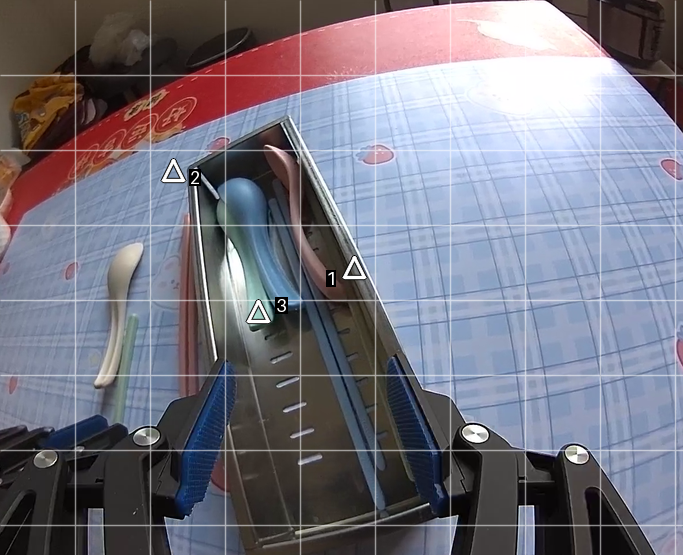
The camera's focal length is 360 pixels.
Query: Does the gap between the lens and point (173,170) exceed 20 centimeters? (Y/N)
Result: Y.
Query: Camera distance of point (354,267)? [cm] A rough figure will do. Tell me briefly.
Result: Estimated at 18 centimeters.
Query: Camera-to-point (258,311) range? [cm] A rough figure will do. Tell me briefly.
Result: Estimated at 21 centimeters.
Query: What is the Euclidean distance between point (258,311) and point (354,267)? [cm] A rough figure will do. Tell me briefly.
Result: Somewhere around 7 centimeters.
